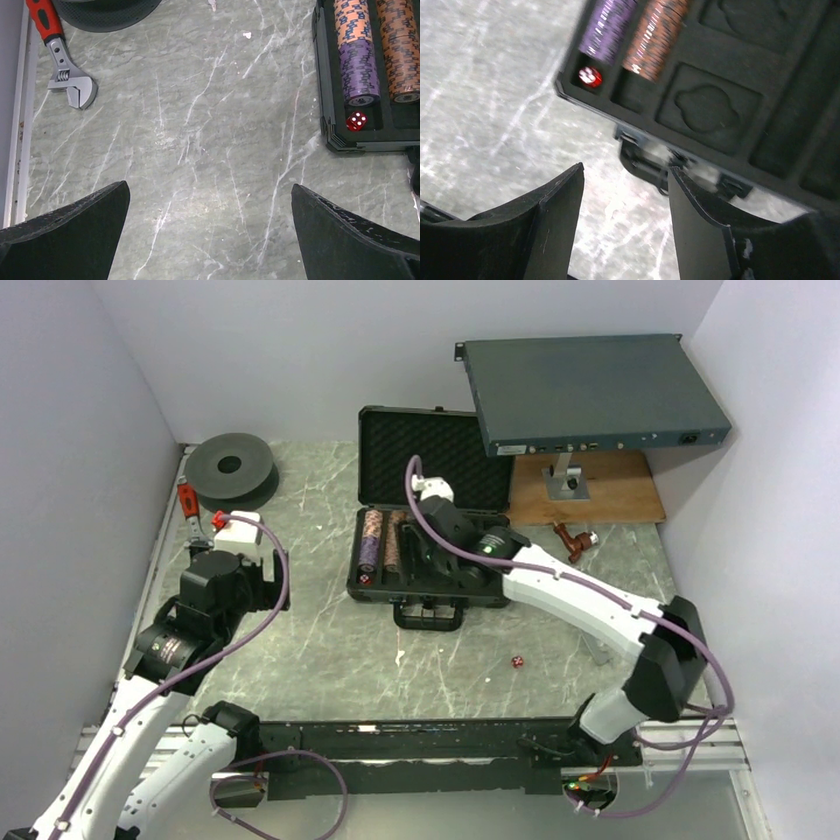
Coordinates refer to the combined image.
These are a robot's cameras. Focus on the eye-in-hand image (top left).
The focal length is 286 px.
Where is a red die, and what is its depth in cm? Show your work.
Location: (355, 120)
Edge pixels: (348, 129), (364, 114)
Apparent size = √((364 − 348)² + (129 − 114)²) = 22 px
True size ≈ 2.4 cm
Distance from the camera = focal length × true size ÷ apparent size = 286 × 2.4 ÷ 22 = 31.2 cm
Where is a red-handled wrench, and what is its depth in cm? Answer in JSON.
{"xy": [63, 59], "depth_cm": 41.7}
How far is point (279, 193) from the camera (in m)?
0.361
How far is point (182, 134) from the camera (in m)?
0.388
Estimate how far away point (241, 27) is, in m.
0.418
